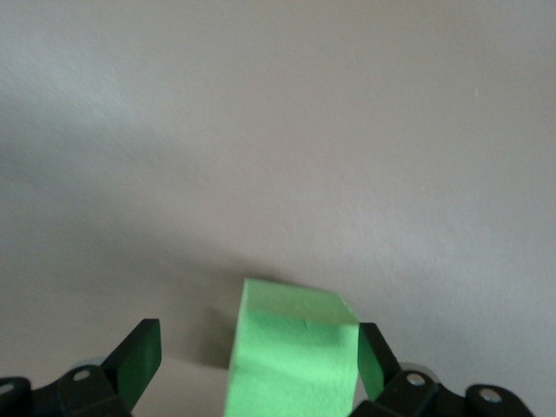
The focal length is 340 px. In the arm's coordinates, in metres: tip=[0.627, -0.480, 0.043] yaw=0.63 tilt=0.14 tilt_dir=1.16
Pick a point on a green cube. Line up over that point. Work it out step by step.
Green cube: at (291, 356)
Where the gripper would land: (259, 339)
Error right in the image ≈ 0.013 m
Error up in the image ≈ -0.004 m
Image right, in the arm's axes = (cos(yaw), sin(yaw)) = (cos(0.63), sin(0.63)) = (0.808, 0.589)
Image up, in the arm's axes = (-sin(yaw), cos(yaw)) = (-0.589, 0.808)
Move = error right × image right + error up × image up = 0.013 × (0.808, 0.589) + (-0.004) × (-0.589, 0.808) = (0.013, 0.004) m
Goal = tip + move = (0.627, -0.480) + (0.013, 0.004) = (0.640, -0.476) m
Distance to move = √(0.013² + 0.004²) = 0.014 m
Lined up to begin with (within 0.02 m)? 0.014 < 0.02, so yes
